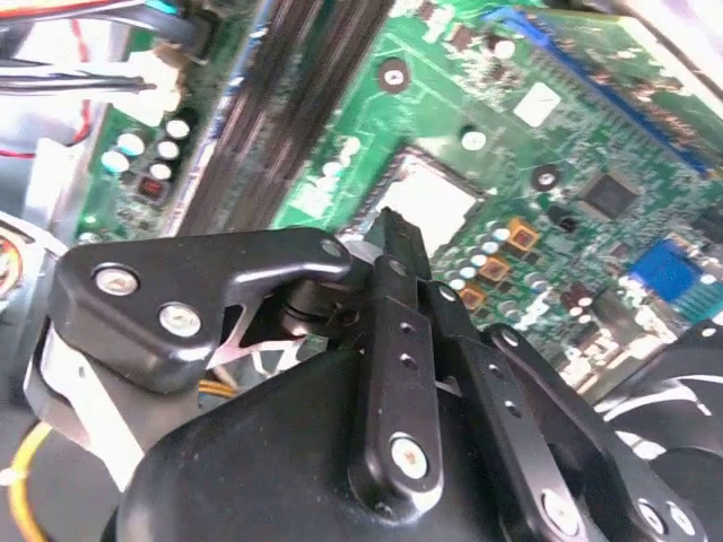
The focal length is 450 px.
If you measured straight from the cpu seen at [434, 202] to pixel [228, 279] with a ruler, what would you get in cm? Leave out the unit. 10.9
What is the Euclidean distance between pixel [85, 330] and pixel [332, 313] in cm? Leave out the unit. 5.9
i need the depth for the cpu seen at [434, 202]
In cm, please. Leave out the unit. 17.8
